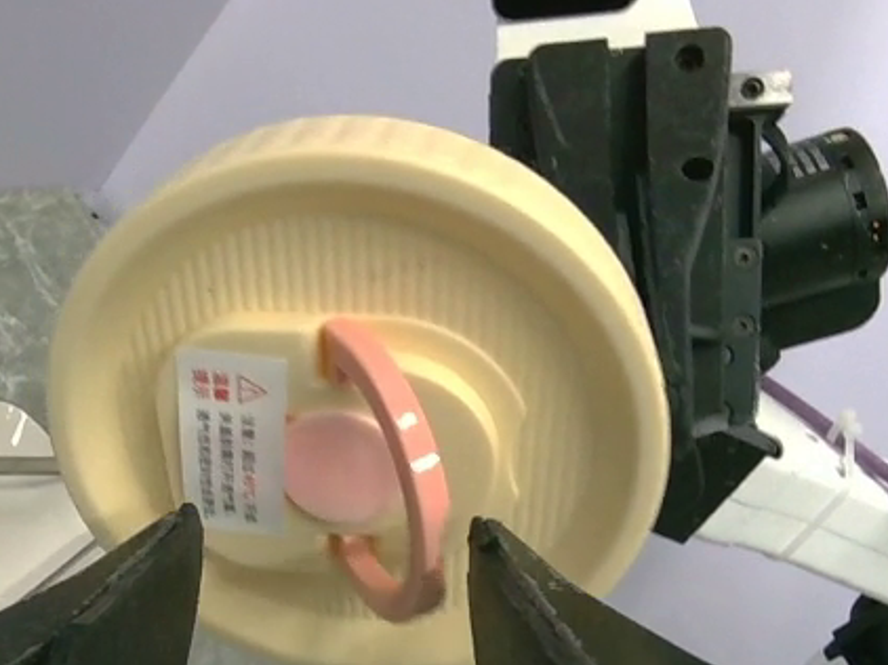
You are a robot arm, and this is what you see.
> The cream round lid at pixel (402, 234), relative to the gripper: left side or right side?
Right.
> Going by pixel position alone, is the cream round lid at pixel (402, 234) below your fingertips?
No.
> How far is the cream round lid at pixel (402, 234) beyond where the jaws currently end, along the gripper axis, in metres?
Approximately 0.026 metres.
